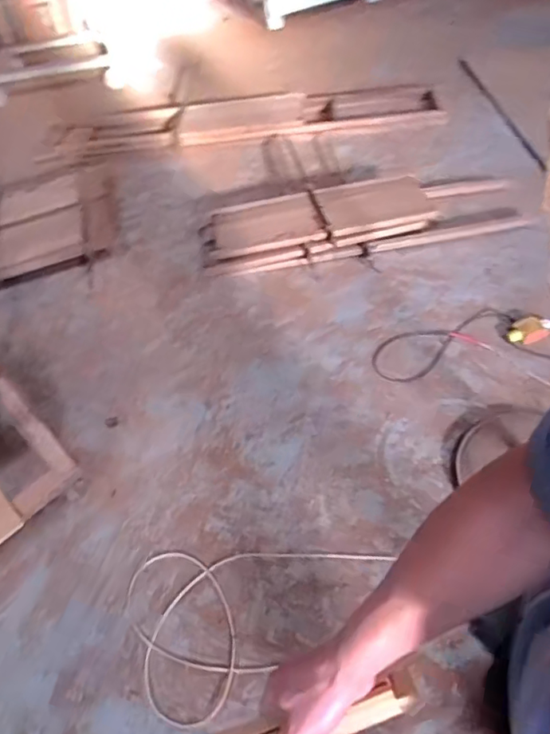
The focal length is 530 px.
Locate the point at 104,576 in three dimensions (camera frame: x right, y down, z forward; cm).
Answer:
(-48.0, 59.0, 146.8)

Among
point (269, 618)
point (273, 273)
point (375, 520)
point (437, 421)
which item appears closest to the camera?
point (269, 618)

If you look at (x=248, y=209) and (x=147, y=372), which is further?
(x=248, y=209)

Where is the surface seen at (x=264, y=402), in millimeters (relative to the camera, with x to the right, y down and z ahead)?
(-36, 113, 1676)

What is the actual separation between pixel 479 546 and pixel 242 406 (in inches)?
50.72

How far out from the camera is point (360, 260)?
203.6 cm

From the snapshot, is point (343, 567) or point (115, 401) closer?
point (343, 567)

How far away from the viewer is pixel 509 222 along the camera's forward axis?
2081 mm

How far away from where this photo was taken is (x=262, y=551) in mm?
1411

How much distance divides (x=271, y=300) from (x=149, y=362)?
51.2cm

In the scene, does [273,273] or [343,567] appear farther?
[273,273]

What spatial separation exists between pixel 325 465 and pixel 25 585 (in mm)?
893

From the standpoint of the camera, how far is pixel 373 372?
1.701 m

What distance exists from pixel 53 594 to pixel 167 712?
1.568 ft

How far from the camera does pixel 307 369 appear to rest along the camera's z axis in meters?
1.792

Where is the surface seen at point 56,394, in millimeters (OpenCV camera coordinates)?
(-738, 92, 1756)

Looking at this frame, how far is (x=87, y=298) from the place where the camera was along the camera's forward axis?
2.045 m

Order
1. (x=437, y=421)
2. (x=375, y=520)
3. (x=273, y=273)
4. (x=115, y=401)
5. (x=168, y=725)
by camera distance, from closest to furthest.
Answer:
(x=168, y=725)
(x=375, y=520)
(x=437, y=421)
(x=115, y=401)
(x=273, y=273)

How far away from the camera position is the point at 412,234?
6.668 ft

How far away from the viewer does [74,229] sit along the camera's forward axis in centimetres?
210.7

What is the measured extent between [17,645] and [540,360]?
168.0 cm

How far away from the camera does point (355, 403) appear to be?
64.83 inches

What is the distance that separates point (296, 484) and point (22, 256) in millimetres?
1420
